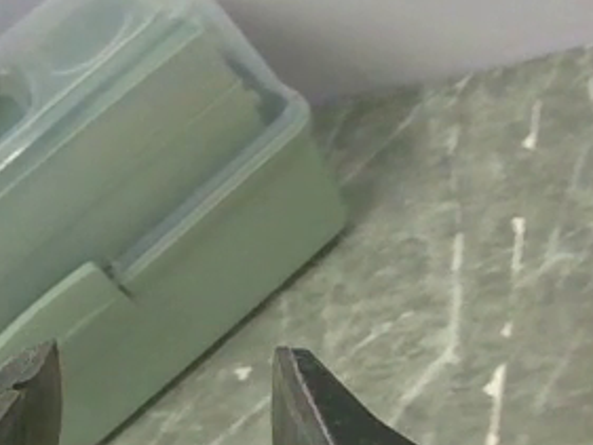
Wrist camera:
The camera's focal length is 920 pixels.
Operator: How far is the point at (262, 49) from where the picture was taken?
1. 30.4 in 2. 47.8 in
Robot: 1.
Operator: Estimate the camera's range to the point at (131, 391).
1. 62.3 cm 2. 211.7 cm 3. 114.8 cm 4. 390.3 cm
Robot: 1.
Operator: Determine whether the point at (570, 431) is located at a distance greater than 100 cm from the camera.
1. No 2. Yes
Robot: 1.
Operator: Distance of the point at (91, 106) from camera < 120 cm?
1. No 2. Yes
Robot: 2.
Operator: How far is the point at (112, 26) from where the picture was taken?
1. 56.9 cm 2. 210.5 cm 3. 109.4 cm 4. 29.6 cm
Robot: 1.
